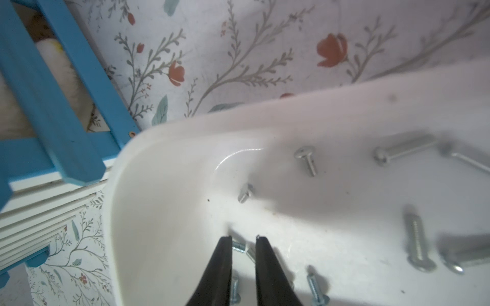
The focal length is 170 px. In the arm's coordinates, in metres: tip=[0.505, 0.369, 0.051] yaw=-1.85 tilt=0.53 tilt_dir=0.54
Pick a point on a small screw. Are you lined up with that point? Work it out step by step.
Small screw: at (238, 248)
Going straight down, the gripper lands at: (258, 225)
Offset right in the picture ≈ -0.014 m
Offset up in the picture ≈ -0.019 m
Picture right, in the arm's axes = (cos(yaw), sin(yaw)) = (cos(-1.85), sin(-1.85)) = (-0.276, -0.961)
Picture up, in the arm's axes = (-sin(yaw), cos(yaw)) = (0.961, -0.276)
Move = offset right × picture right + offset up × picture up = -0.014 × (-0.276, -0.961) + (-0.019) × (0.961, -0.276) = (-0.014, 0.019) m
Target = tip + move = (0.505, 0.369) + (-0.014, 0.019) = (0.491, 0.388) m
Distance to move = √((-0.014)² + 0.019²) = 0.024 m
Lined up (within 0.02 m)? 0.024 ≥ 0.02, so no
